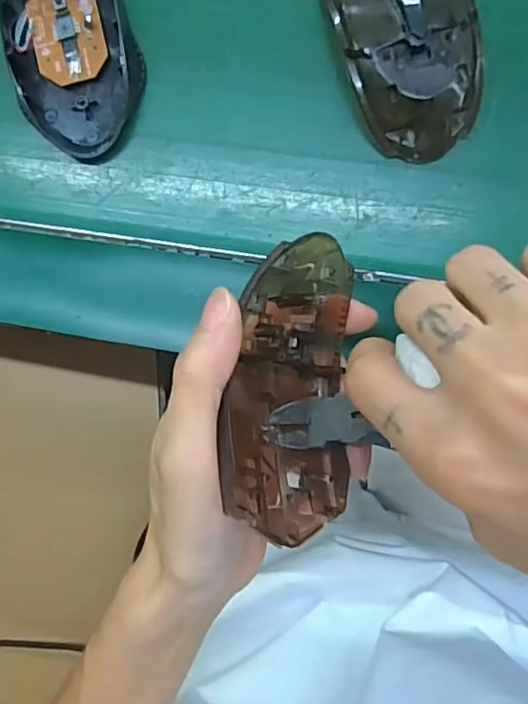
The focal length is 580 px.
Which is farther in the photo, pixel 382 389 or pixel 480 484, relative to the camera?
pixel 382 389

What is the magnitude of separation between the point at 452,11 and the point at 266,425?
0.197 m

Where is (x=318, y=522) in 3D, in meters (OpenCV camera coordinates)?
(0.019, 0.064, 0.231)

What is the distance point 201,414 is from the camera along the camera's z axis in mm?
204

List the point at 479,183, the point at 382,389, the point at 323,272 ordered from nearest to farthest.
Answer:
the point at 382,389, the point at 323,272, the point at 479,183

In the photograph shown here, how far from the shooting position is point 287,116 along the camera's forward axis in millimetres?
284

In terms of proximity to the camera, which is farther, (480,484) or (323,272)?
(323,272)

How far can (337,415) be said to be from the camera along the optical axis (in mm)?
224

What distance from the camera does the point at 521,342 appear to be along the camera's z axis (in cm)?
17.2

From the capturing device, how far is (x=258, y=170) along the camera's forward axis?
0.941 feet

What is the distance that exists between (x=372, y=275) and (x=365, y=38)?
107 mm

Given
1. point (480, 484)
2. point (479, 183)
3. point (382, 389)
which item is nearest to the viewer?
point (480, 484)

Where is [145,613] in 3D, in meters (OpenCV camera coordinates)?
(-0.048, 0.102, 0.232)

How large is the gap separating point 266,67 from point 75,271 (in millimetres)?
141

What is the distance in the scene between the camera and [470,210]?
0.287 metres

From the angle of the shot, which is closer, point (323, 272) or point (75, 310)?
point (323, 272)

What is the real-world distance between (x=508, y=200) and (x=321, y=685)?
0.322m

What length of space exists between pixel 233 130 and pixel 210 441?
162 millimetres

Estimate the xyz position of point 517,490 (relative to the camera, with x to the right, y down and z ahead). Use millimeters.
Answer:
(64, 35, 162)

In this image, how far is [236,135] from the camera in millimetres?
286

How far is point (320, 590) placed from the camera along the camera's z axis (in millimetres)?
436

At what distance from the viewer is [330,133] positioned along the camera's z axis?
0.285 meters

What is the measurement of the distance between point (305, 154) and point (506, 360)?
0.526ft
